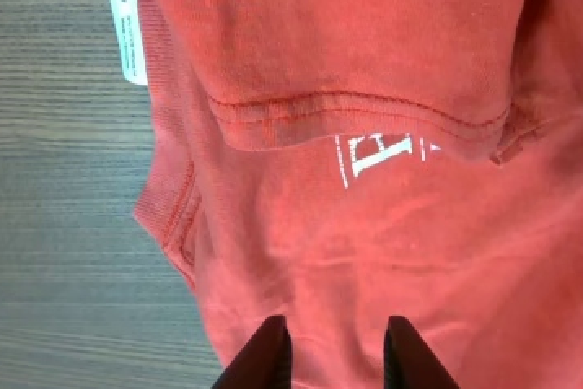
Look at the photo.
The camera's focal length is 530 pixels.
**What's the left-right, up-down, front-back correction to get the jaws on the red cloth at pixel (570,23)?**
6.9 cm to the right, 3.8 cm up and 8.8 cm forward.

